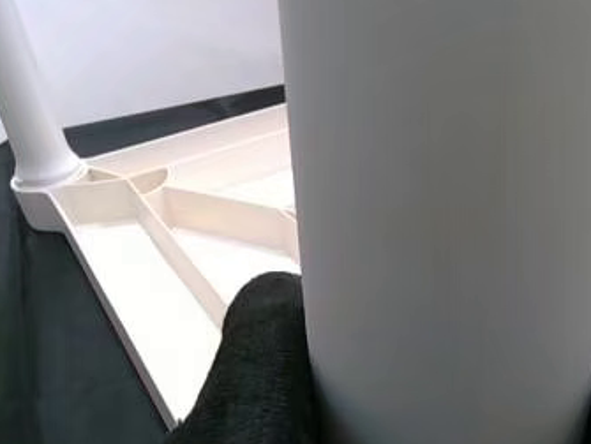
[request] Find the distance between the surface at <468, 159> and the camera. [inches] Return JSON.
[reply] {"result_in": 2.2}
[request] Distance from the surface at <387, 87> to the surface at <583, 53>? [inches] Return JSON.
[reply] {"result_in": 0.6}
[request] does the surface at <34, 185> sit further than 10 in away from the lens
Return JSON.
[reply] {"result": true}
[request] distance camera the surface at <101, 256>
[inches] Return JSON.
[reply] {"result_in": 17.9}
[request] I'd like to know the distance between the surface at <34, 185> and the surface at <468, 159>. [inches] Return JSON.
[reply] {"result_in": 19.5}
